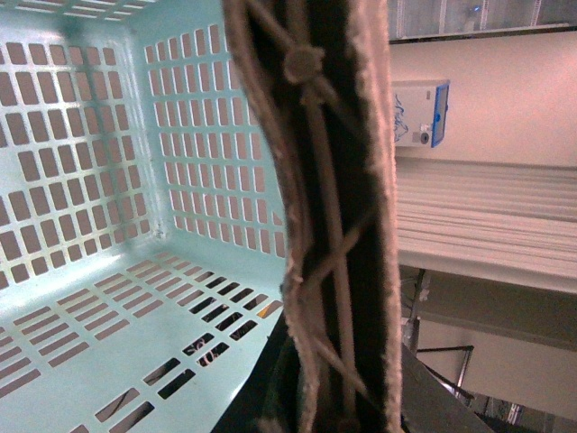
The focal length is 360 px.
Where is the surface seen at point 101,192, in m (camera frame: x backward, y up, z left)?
(-0.313, 0.025, 0.163)

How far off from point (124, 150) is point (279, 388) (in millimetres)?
305

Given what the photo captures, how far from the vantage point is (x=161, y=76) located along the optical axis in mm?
303

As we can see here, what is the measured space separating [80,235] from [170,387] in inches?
6.38

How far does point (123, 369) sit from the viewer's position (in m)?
0.239

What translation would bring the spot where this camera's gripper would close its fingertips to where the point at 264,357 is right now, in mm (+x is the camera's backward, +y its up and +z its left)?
(23, -12, 15)

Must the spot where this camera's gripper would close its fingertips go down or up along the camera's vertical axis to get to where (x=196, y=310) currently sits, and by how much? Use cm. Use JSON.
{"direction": "down", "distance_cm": 5.3}

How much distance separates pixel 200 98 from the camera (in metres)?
0.292

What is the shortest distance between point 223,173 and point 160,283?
0.113 meters

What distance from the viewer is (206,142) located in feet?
0.997

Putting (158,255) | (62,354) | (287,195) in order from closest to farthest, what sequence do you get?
1. (287,195)
2. (62,354)
3. (158,255)

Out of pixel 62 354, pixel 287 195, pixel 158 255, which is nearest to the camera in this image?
pixel 287 195

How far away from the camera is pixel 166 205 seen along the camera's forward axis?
1.160 feet

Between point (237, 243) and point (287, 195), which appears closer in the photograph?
point (287, 195)

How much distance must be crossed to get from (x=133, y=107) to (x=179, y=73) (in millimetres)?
58

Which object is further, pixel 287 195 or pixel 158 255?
pixel 158 255

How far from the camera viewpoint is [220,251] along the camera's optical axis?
33.6 cm

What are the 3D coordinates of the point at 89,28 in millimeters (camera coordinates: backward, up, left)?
(-276, 149, 154)

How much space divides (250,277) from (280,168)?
10.03 inches

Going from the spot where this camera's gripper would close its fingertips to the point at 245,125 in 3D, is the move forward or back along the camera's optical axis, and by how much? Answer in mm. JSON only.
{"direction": "forward", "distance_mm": 176}

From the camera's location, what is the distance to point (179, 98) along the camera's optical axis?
0.994 feet

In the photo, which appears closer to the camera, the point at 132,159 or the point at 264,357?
the point at 264,357

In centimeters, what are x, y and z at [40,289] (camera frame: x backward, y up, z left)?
(-29.1, -5.6, 20.2)

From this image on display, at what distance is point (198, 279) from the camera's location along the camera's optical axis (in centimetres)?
32.2

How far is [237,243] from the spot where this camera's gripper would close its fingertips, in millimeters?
228

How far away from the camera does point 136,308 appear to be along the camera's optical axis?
0.290 m

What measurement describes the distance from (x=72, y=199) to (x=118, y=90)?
10.0 cm
